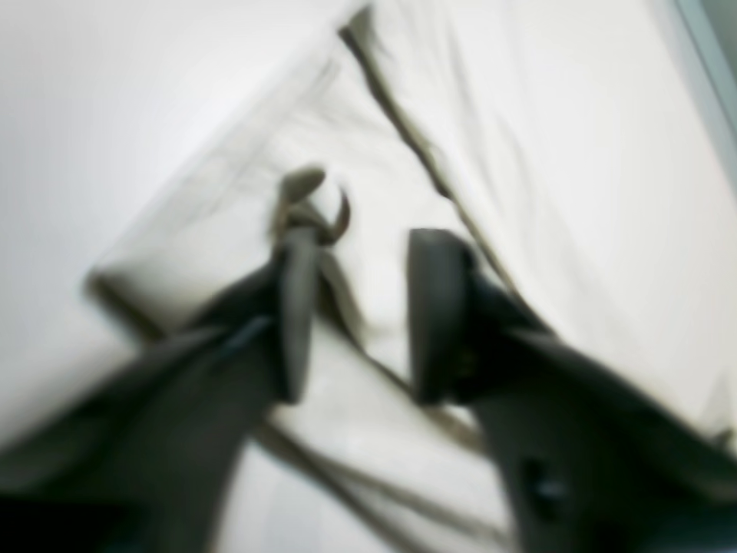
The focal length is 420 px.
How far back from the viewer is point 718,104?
46.5cm

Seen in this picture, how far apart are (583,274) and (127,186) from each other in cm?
29.0

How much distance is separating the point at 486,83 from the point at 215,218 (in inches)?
7.63

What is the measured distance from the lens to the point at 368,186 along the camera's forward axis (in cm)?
21.2

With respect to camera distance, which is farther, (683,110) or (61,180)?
(683,110)

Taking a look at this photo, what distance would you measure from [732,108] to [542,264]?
416 millimetres

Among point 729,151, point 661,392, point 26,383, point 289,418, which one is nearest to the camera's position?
point 26,383

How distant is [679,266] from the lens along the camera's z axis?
0.39 meters

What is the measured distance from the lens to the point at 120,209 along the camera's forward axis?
6.08 inches

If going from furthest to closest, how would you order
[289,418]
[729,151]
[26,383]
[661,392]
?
[729,151] → [661,392] → [289,418] → [26,383]

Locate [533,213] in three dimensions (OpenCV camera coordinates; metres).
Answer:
(0.110, -0.042, 0.279)

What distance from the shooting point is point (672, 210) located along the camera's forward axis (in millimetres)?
386

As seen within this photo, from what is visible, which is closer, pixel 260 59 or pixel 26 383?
pixel 26 383

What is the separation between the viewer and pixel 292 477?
17.9 cm

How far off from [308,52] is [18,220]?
5.56 inches

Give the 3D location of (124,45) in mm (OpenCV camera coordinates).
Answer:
(-95, -89, 161)

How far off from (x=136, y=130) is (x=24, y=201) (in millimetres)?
46

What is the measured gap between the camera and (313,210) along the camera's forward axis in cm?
19.5

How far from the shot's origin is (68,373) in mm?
141

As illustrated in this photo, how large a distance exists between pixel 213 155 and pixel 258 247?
42 mm

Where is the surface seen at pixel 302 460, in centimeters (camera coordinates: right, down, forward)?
(-2.9, 8.1, 18.3)

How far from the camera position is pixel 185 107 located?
0.558 feet

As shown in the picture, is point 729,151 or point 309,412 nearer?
point 309,412
